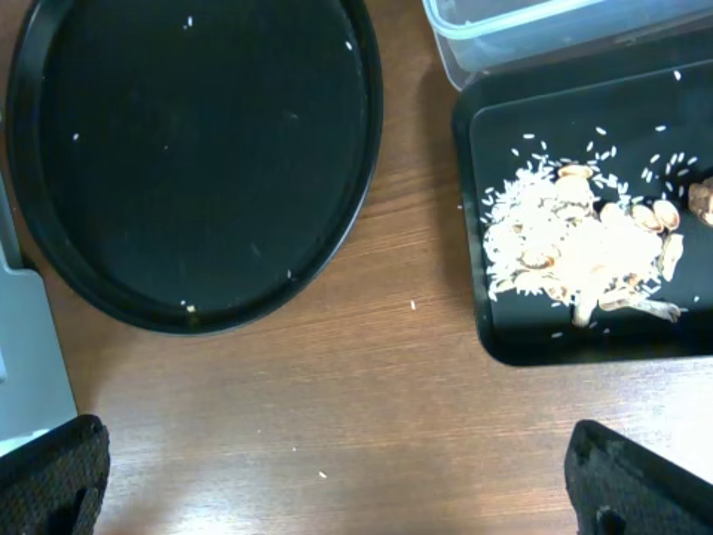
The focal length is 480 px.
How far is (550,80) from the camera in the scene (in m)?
0.328

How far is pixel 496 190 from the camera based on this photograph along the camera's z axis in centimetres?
34.7

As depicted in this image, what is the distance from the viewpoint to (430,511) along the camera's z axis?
0.379 meters

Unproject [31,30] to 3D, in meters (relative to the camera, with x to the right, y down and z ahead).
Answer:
(-0.299, -0.218, 0.425)

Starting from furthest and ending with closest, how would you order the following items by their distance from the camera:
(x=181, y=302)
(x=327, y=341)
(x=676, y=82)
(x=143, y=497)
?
1. (x=143, y=497)
2. (x=181, y=302)
3. (x=327, y=341)
4. (x=676, y=82)

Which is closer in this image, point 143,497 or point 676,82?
point 676,82

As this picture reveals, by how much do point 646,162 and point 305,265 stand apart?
249mm

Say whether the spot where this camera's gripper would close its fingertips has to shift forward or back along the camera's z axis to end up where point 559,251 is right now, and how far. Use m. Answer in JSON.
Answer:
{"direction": "forward", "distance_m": 0.240}

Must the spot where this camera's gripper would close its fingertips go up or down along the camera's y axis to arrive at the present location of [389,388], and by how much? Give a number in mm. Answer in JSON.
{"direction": "down", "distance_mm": 60}

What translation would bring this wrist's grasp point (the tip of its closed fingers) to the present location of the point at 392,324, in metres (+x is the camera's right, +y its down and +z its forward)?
(0.032, 0.010, 0.281)

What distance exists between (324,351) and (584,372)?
0.192 metres

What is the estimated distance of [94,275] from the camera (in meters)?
0.442

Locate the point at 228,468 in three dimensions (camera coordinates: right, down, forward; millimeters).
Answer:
(-115, 180, 425)

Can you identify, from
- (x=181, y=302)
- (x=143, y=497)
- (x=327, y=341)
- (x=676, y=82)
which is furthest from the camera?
(x=143, y=497)

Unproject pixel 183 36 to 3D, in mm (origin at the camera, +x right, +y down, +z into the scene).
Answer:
(-148, -198, 403)

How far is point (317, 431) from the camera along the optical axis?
39.9cm

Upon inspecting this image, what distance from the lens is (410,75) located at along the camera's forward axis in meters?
0.359

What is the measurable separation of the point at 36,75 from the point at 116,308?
235 mm

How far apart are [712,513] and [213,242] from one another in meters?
0.389

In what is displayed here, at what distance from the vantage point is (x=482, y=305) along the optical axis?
348mm

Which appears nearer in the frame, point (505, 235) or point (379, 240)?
point (505, 235)

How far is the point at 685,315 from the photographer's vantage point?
1.056 feet

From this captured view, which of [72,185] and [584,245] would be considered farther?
[72,185]

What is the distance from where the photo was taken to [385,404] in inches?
15.04

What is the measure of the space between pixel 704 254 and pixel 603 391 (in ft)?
0.361

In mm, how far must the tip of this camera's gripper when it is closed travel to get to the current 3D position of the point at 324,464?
332

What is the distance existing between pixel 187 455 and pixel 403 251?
0.898ft
